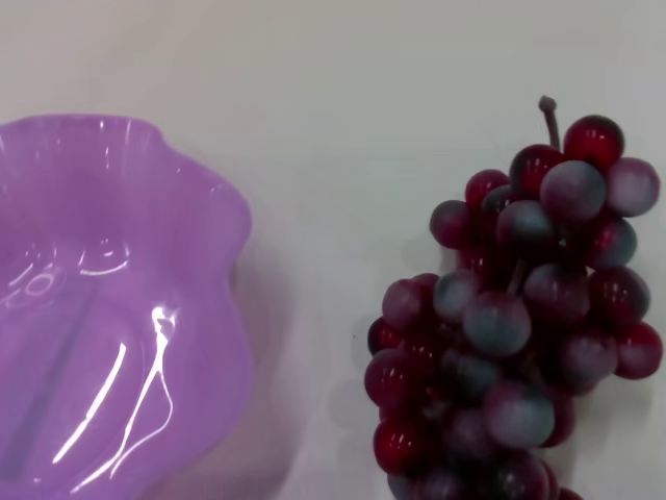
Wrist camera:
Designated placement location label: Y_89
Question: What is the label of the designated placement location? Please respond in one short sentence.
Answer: The designated placement location is labelled Y_89.

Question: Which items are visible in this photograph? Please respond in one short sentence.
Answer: The photograph shows a purple bowl and a bunch of dark red grapes on a pale surface.

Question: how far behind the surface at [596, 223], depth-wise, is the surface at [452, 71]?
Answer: 14.3 centimetres

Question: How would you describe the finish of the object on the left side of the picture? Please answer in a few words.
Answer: Glossy, with bright white reflections.

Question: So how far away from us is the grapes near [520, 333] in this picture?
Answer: 18.0 centimetres

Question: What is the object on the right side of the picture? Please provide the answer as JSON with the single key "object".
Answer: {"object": "bunch of grapes"}

